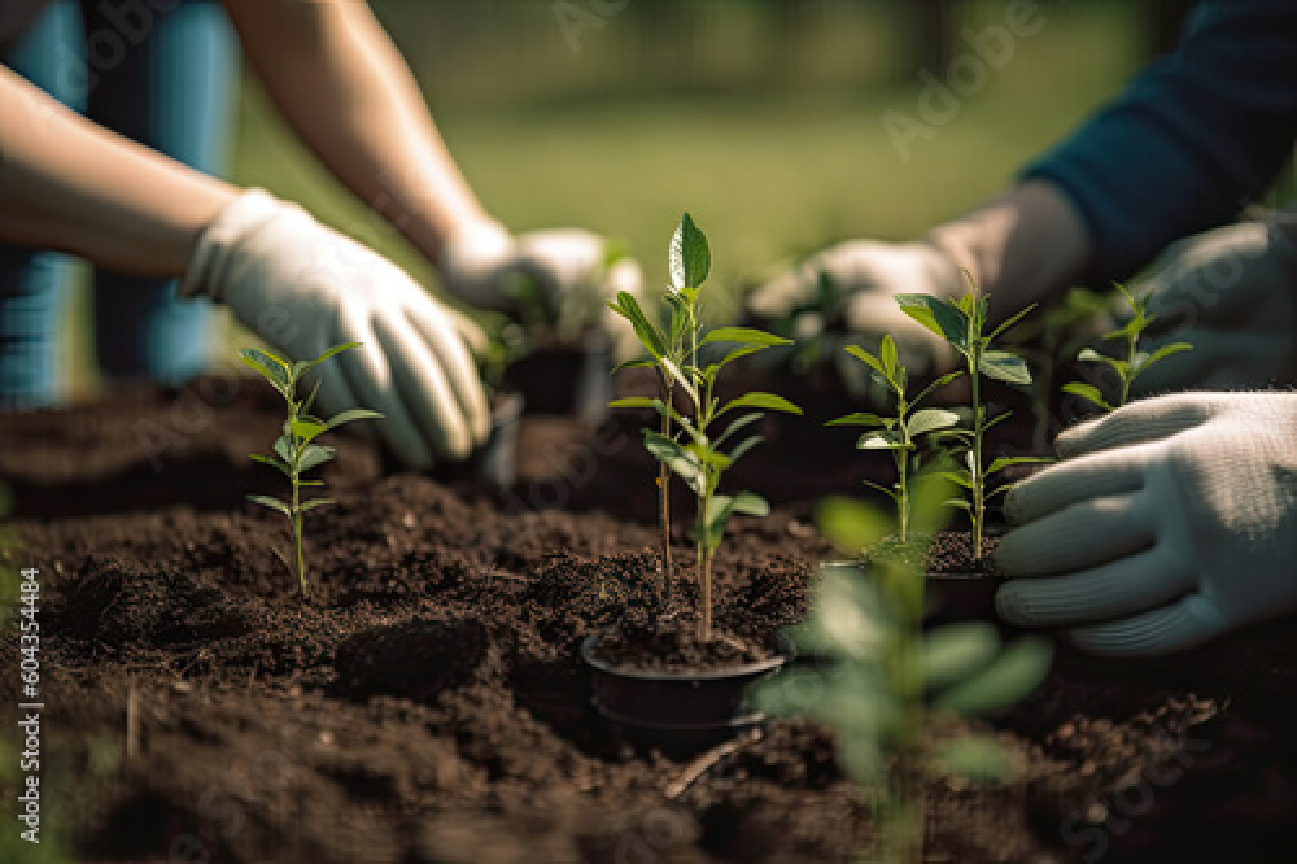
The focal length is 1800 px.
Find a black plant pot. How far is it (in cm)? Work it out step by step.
Pixel: (680, 699)
Opposite edges: (595, 701), (792, 657)
Span in pixels = sqrt((792 - 595)**2 + (701 - 657)**2) = 202 px
Real span ~ 8.4 cm
Depth = focal length * real span / span in pixels = 1800 * 8.4 / 202 = 74.9 cm
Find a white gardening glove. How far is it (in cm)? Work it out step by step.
Pixel: (338, 310)
Opposite edges: (216, 219), (486, 434)
Span in pixels = sqrt((486 - 216)**2 + (434 - 219)**2) = 345 px
Real span ~ 20.9 cm
Depth = focal length * real span / span in pixels = 1800 * 20.9 / 345 = 109.0 cm
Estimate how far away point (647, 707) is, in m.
0.753
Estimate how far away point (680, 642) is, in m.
0.774
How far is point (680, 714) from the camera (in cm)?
75.2
